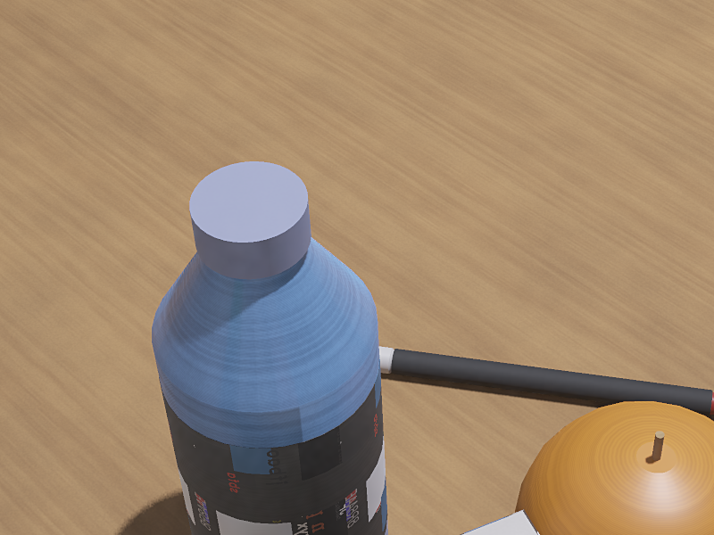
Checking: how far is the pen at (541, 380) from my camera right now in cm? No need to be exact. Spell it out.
fifty-two centimetres

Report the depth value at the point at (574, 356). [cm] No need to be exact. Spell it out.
fifty-four centimetres

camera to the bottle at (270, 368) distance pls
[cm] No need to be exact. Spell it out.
thirty-nine centimetres

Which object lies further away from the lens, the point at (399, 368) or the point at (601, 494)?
the point at (399, 368)

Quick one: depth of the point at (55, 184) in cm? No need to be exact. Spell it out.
sixty-two centimetres

